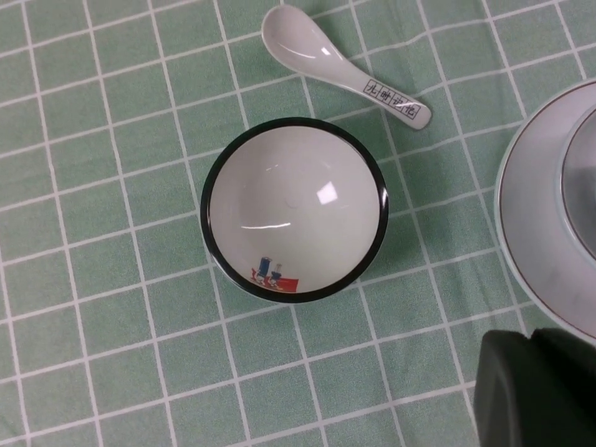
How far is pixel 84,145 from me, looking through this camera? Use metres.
Roughly 0.410 metres
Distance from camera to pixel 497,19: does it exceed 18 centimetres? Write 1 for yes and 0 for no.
1
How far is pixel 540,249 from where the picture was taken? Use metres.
Roughly 0.362 metres
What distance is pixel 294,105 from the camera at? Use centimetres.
Roughly 40.4 centimetres
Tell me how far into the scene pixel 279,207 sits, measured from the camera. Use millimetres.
Roughly 367 millimetres
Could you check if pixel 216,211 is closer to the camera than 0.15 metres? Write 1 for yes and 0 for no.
0
